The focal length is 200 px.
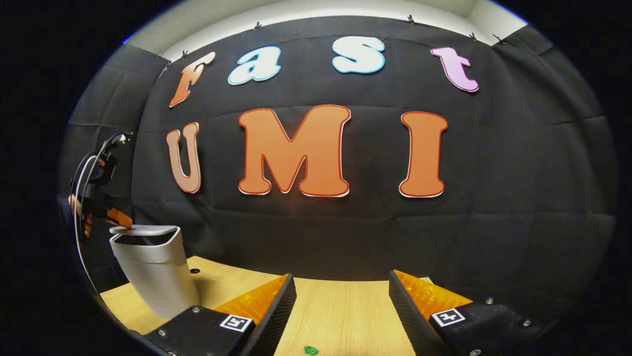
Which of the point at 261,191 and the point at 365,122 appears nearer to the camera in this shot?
the point at 365,122

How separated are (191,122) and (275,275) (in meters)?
0.747

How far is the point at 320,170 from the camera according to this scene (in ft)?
1.660

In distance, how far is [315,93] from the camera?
52.2cm

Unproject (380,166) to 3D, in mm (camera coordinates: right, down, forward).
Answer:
(173, -37, 485)

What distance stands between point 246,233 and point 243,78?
642 mm

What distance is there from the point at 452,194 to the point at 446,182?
0.049m

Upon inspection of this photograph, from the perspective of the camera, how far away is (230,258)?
62.9 centimetres

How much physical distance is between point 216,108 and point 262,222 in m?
0.503

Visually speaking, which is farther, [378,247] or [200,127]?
[200,127]

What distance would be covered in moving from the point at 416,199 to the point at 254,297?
49.7cm

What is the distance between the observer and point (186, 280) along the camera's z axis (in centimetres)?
33.3

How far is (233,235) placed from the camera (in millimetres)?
597

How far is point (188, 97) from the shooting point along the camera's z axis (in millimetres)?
640

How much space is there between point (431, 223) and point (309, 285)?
17.65 inches

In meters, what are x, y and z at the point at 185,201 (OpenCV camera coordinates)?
(-0.523, 0.092, 0.622)

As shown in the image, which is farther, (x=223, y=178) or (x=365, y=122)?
(x=223, y=178)

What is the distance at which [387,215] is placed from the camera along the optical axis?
1.610 feet

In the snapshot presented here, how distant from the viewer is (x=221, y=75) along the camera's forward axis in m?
0.619

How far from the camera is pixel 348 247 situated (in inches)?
20.64

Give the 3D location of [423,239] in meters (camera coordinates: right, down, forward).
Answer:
(0.322, 0.208, 0.480)
